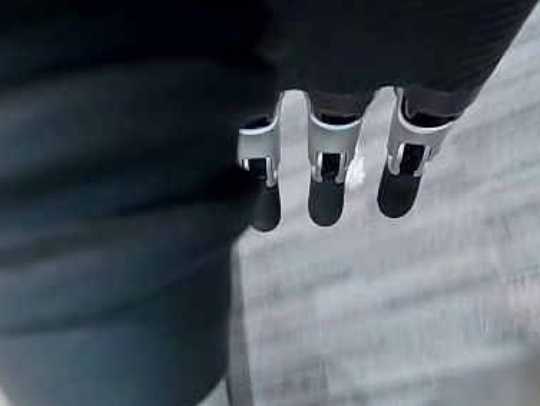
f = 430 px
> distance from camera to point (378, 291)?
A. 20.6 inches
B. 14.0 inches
A.
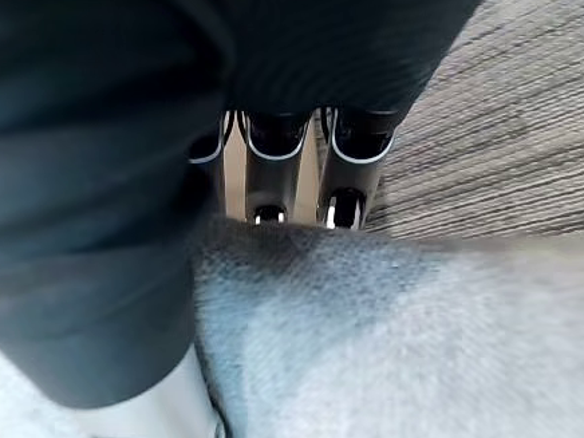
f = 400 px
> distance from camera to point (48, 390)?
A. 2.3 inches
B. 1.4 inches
A.
